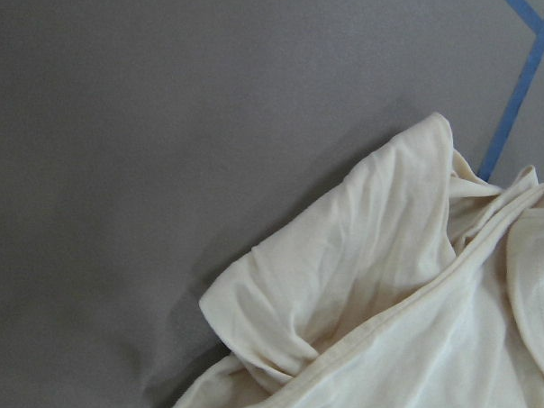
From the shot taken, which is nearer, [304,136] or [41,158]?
[41,158]

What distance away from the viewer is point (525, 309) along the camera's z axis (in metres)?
0.22

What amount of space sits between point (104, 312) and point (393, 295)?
4.72 inches

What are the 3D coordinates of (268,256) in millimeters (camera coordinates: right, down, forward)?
(-1, 20, 162)

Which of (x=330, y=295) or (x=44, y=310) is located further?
(x=330, y=295)

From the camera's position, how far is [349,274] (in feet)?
0.58

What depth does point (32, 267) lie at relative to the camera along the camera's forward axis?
0.467 feet

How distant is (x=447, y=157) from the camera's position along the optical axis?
18.8cm

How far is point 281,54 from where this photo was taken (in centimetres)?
17.3

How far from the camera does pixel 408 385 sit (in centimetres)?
18.8

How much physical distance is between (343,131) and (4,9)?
13.2 centimetres

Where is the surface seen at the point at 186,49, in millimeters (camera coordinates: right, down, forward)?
(-32, -58, 158)

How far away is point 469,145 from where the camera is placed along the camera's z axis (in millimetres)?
218

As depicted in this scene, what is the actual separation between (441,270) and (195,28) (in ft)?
0.49

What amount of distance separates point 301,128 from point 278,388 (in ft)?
0.35

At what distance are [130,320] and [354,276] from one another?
9.2cm

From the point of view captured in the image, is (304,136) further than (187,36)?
Yes

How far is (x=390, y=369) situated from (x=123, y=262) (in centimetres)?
12.4

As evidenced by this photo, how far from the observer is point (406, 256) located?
185mm

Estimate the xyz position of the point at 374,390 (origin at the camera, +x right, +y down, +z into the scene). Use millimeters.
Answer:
(45, 82, 184)

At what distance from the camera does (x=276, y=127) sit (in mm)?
175
